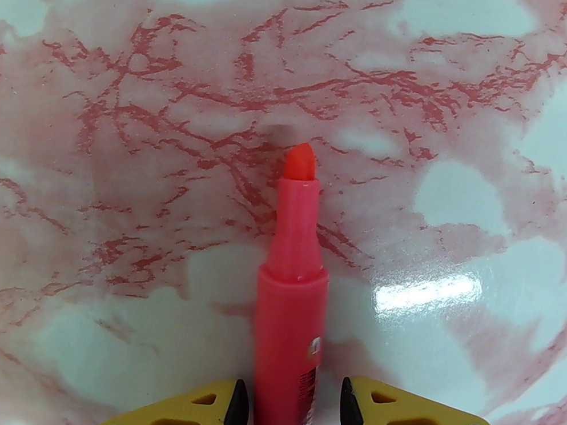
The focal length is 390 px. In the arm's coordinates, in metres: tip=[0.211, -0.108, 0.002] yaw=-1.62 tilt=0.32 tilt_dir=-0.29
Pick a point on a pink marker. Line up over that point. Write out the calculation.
Pink marker: pixel (293, 276)
Going straight down, the gripper lands at: (271, 380)
Gap right in the picture ≈ 0.003 m
Gap up in the picture ≈ 0.033 m
Picture right, in the arm's axes = (cos(yaw), sin(yaw)) = (cos(-1.62), sin(-1.62)) = (-0.049, -0.999)
Picture up, in the arm's axes = (-sin(yaw), cos(yaw)) = (0.999, -0.049)
Move = gap right · picture right + gap up · picture up = 0.003 · (-0.049, -0.999) + 0.033 · (0.999, -0.049) = (0.033, -0.005) m
New position = tip + move = (0.211, -0.108) + (0.033, -0.005) = (0.244, -0.113) m
Length of the move = √(0.033² + (-0.005)²) = 0.033 m
Lined up already (within 0.02 m)? 0.033 ≥ 0.02, so no
